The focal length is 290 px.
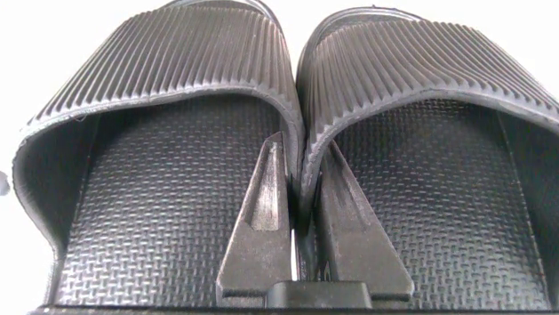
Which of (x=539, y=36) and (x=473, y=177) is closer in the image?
(x=473, y=177)

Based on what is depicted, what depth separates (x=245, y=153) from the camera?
0.456 feet

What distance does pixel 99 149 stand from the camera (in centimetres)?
13.5

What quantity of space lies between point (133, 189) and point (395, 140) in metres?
0.13

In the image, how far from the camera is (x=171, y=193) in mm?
130

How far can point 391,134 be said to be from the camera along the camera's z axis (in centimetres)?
14.4

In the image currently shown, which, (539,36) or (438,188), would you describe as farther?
(539,36)

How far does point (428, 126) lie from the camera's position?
0.478ft

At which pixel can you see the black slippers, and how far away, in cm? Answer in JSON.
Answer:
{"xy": [172, 131], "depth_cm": 14.4}

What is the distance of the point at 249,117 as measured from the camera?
140mm

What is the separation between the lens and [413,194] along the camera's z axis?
5.31 inches

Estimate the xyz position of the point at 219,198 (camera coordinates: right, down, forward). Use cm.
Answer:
(-2.6, 1.8, 12.6)

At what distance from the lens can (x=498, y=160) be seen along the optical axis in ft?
0.47

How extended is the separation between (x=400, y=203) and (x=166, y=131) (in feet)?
0.38

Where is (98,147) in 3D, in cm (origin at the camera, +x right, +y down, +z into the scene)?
(-8.5, -0.5, 13.5)

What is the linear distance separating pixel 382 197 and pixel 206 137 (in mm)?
88
